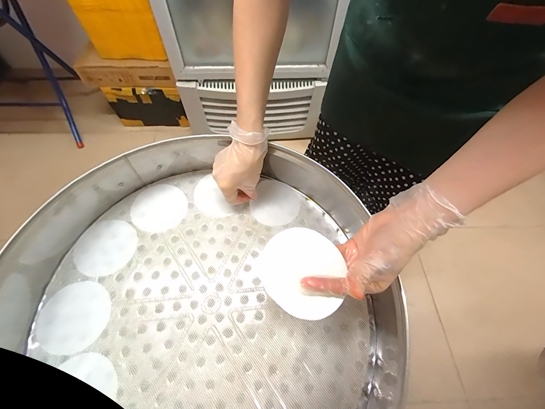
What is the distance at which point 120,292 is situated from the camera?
0.387 meters

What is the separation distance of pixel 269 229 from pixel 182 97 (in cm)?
88.2

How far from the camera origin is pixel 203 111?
3.729 feet

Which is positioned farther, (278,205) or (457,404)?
(457,404)

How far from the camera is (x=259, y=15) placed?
0.319 metres

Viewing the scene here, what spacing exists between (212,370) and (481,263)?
1.397 m

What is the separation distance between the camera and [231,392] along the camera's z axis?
1.095 feet

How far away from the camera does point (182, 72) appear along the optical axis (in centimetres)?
98.4

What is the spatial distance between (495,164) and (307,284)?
22.7 centimetres

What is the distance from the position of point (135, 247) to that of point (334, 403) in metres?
0.379

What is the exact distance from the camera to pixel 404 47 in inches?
15.40

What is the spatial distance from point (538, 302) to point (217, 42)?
1658 mm

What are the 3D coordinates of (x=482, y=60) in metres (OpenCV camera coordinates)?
(0.293, -0.202, 0.351)

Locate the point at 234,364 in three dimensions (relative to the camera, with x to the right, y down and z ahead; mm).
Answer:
(-53, 223, 349)

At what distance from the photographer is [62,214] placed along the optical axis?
379 mm

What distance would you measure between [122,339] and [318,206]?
376 millimetres

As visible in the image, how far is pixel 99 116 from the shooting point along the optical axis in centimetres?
140.1

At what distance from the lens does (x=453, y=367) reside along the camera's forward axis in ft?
2.988

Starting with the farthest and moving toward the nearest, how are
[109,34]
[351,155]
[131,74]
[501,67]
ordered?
[131,74], [109,34], [351,155], [501,67]

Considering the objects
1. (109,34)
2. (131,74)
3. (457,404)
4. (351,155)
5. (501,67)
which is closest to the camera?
(501,67)

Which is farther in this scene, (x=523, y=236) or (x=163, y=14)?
(x=523, y=236)

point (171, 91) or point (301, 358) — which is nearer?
point (301, 358)

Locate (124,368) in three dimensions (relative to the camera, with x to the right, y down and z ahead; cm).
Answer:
(-20.1, 22.2, 34.1)
